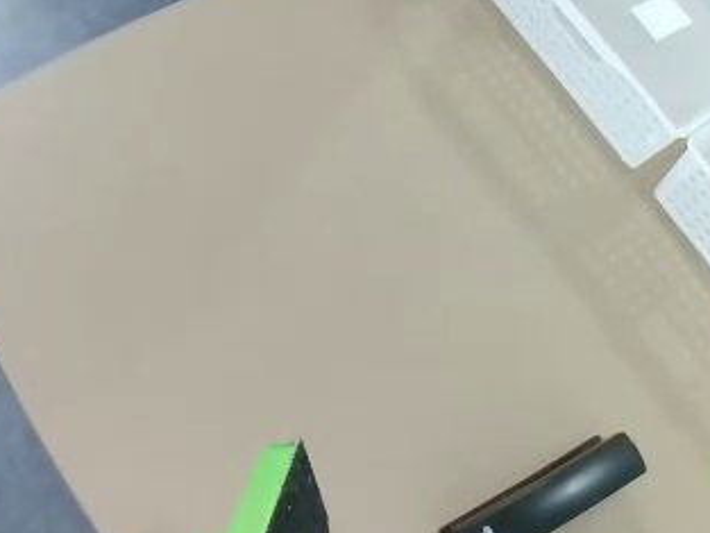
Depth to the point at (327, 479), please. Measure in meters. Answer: 0.463
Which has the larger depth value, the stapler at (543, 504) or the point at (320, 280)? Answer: point at (320, 280)
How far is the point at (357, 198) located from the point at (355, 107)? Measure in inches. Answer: 2.7
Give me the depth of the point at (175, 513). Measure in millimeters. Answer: 441
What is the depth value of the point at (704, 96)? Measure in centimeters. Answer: 61.2
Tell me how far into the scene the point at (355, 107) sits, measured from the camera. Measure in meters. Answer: 0.551
